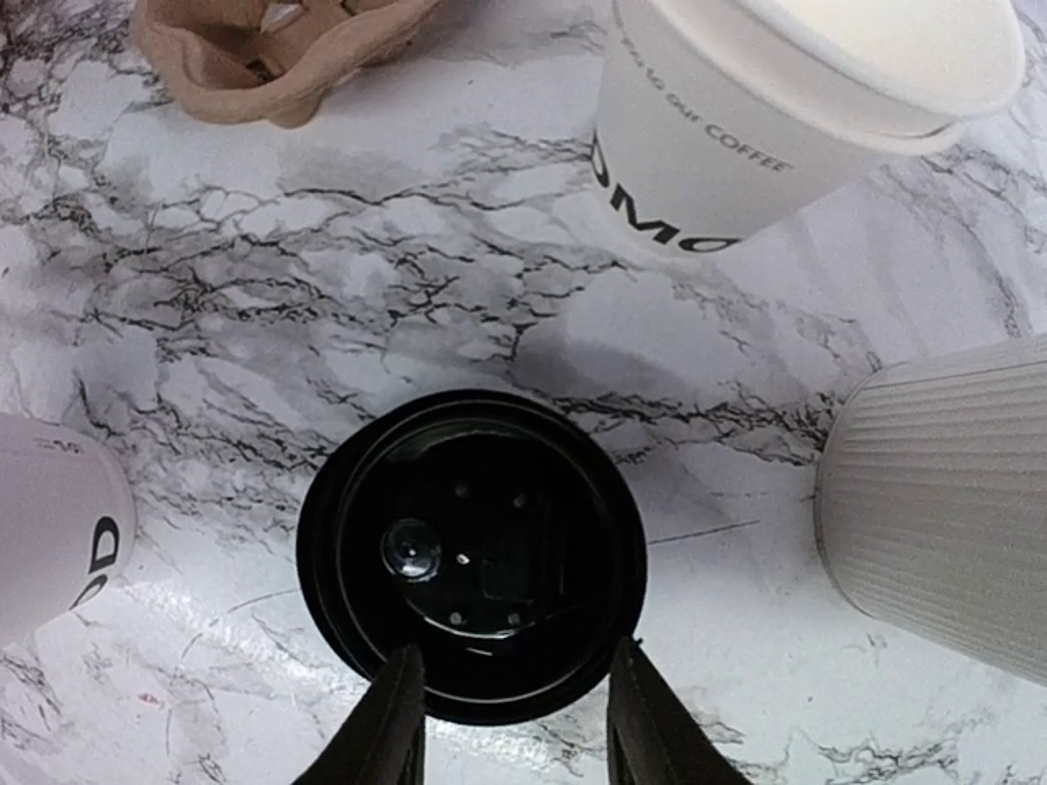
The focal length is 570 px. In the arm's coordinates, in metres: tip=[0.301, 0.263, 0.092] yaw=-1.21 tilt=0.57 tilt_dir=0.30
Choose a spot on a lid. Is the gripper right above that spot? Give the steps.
Lid: at (470, 532)
Spot straight below the gripper: (506, 601)
Offset right in the image ≈ -0.010 m
Offset up in the image ≈ 0.020 m
Image right, in the arm's axes = (cos(yaw), sin(yaw)) = (cos(-1.21), sin(-1.21)) = (0.353, -0.936)
Image up, in the arm's axes = (-sin(yaw), cos(yaw)) = (0.936, 0.353)
Move = offset right × image right + offset up × image up = -0.010 × (0.353, -0.936) + 0.020 × (0.936, 0.353) = (0.015, 0.016) m
Goal = tip + move = (0.301, 0.263) + (0.015, 0.016) = (0.316, 0.279) m
Length of the move = √(0.015² + 0.016²) = 0.022 m
Lined up (within 0.02 m)? 0.022 ≥ 0.02, so no
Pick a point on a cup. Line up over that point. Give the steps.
Cup: at (67, 507)
Spot straight below the gripper: (506, 601)
Offset right in the image ≈ -0.129 m
Offset up in the image ≈ 0.023 m
Image right, in the arm's axes = (cos(yaw), sin(yaw)) = (cos(-1.21), sin(-1.21)) = (0.353, -0.936)
Image up, in the arm's axes = (-sin(yaw), cos(yaw)) = (0.936, 0.353)
Move = offset right × image right + offset up × image up = -0.129 × (0.353, -0.936) + 0.023 × (0.936, 0.353) = (-0.024, 0.129) m
Goal = tip + move = (0.301, 0.263) + (-0.024, 0.129) = (0.277, 0.392) m
Length of the move = √((-0.024)² + 0.129²) = 0.131 m
Lined up before moving (within 0.02 m)? 0.131 ≥ 0.02, so no
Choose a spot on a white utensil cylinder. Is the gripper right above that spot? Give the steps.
White utensil cylinder: at (933, 478)
Spot straight below the gripper: (506, 601)
Offset right in the image ≈ 0.119 m
Offset up in the image ≈ 0.029 m
Image right, in the arm's axes = (cos(yaw), sin(yaw)) = (cos(-1.21), sin(-1.21)) = (0.353, -0.936)
Image up, in the arm's axes = (-sin(yaw), cos(yaw)) = (0.936, 0.353)
Move = offset right × image right + offset up × image up = 0.119 × (0.353, -0.936) + 0.029 × (0.936, 0.353) = (0.069, -0.101) m
Goal = tip + move = (0.301, 0.263) + (0.069, -0.101) = (0.370, 0.162) m
Length of the move = √(0.069² + (-0.101)²) = 0.122 m
Lined up (within 0.02 m)? 0.122 ≥ 0.02, so no
